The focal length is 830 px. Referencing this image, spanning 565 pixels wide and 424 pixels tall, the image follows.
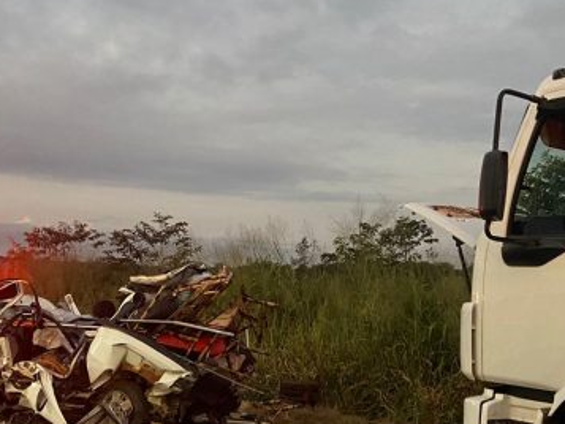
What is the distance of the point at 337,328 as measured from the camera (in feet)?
33.9

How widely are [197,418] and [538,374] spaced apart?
17.0 feet

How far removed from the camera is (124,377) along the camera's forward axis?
8.07m

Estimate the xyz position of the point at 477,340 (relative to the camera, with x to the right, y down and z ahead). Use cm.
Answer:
(120, 80, 511)

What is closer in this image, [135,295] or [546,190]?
[546,190]

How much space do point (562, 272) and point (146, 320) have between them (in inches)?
187

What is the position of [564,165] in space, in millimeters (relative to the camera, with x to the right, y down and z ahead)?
(1630, -266, 4865)

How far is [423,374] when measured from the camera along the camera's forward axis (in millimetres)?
9227

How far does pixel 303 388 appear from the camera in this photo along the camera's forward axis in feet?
32.3

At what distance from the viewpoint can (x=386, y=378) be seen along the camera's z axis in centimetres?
944

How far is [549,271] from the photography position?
4706 millimetres

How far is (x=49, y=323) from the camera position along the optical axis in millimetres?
8720

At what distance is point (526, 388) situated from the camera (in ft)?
16.1

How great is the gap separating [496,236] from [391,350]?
16.0 ft

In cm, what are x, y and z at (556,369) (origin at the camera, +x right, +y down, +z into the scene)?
(152, 88, 461)

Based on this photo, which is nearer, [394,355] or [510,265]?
[510,265]

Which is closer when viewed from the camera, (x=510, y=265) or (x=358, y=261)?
(x=510, y=265)

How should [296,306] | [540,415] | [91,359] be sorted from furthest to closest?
[296,306]
[91,359]
[540,415]

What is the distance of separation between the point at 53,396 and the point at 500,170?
5.33 meters

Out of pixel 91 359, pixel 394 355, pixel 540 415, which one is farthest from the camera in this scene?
pixel 394 355

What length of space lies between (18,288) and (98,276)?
34.1 feet

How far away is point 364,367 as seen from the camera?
9.69m

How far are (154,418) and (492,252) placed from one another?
4447 millimetres
